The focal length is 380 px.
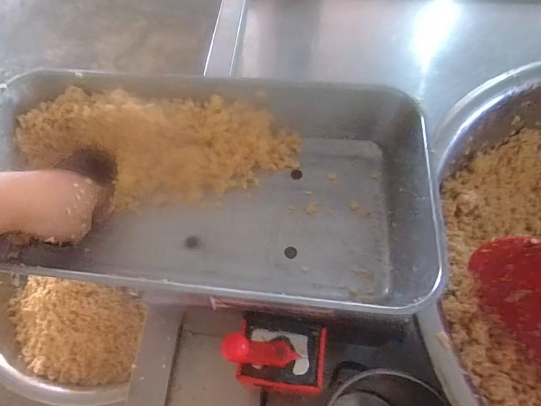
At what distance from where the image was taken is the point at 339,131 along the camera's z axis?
375mm

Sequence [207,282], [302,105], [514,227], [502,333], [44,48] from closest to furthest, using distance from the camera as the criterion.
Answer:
[207,282]
[302,105]
[502,333]
[514,227]
[44,48]

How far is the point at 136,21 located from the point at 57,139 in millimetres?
2030

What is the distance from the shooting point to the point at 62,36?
200.5cm

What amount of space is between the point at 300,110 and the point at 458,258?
0.849ft

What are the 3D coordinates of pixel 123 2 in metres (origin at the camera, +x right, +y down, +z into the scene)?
(-0.859, -1.173, 2.144)

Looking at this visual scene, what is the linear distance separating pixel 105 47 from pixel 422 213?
2130 mm

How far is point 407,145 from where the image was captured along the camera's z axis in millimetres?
337

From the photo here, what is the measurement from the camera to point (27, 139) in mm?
356

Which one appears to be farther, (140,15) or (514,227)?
(140,15)

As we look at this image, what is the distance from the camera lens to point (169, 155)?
1.179 ft

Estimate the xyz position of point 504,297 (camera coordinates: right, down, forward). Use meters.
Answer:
(0.269, 0.109, 0.452)

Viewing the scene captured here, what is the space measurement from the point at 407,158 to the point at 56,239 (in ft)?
1.00

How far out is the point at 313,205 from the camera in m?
0.35

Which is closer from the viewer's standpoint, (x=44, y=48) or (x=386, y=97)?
(x=386, y=97)

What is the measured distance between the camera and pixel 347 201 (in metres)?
0.35

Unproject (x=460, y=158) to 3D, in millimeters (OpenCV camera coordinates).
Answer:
(257, -61, 525)

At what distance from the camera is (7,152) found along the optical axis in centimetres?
34.8

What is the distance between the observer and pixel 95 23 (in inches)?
80.88

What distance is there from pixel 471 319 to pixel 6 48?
243.6 centimetres

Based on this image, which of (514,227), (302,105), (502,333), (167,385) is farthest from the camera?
(514,227)

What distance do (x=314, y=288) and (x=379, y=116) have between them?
165mm
